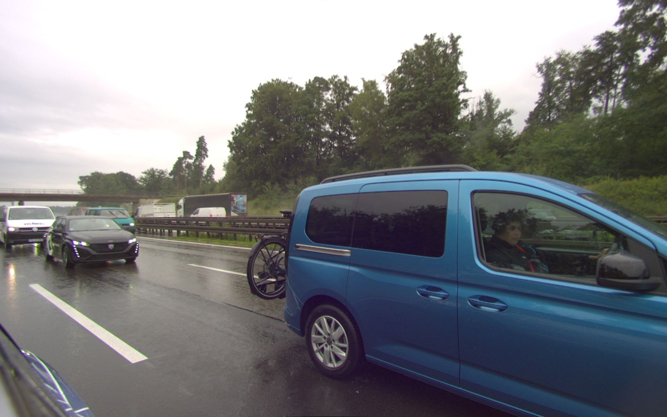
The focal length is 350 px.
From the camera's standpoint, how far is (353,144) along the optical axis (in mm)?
66709

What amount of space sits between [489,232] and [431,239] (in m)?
0.41

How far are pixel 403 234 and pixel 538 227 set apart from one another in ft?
2.93

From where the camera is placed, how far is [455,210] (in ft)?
8.28

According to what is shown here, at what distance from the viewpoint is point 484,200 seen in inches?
90.4

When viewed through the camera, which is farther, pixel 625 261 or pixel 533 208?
pixel 533 208

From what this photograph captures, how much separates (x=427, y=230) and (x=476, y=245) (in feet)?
1.32

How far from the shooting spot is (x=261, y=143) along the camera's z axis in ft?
218

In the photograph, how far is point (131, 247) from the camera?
34.8ft

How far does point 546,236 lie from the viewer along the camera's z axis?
2.10 metres

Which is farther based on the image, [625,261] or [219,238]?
[219,238]

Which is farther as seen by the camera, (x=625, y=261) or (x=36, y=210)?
(x=36, y=210)

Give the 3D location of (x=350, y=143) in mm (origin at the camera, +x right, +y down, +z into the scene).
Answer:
(4292, -11832, 66420)

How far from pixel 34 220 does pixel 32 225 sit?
0.44 m

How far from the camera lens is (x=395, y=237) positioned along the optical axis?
260cm

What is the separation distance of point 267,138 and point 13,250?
55278mm

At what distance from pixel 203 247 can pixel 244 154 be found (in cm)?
6409

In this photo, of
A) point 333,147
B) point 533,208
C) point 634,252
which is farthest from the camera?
point 333,147

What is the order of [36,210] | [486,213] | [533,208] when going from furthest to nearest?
[36,210], [486,213], [533,208]

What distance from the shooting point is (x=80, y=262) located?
9632 millimetres

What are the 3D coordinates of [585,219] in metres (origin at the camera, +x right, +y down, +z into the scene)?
(1.40, 0.06, 1.88)

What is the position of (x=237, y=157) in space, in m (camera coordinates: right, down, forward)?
(-19.20, -10.17, 73.64)

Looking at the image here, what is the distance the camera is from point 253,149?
68.8 meters
